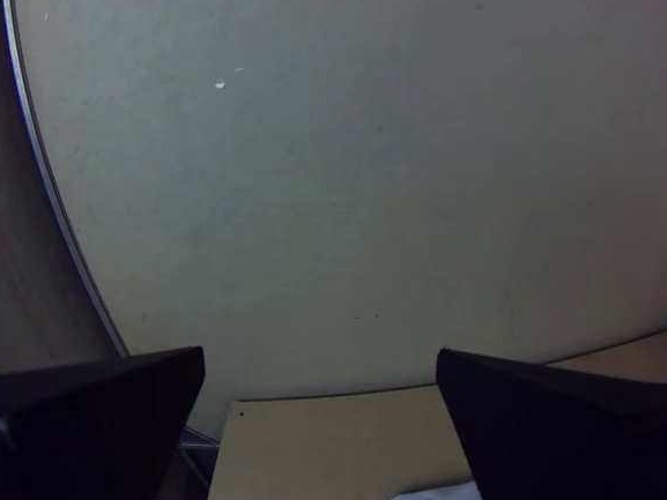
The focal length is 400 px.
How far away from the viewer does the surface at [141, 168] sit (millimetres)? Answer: Maybe 478 mm.
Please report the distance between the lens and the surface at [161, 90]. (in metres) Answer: 0.437 m from the camera.
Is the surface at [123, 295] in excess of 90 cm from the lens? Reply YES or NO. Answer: NO
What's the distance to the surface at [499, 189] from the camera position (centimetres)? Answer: I'd estimate 48.1 cm.
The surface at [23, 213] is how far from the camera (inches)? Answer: The camera is 17.1 in from the surface at [23, 213].
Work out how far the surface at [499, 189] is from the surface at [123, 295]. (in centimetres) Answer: Around 56.8 cm.
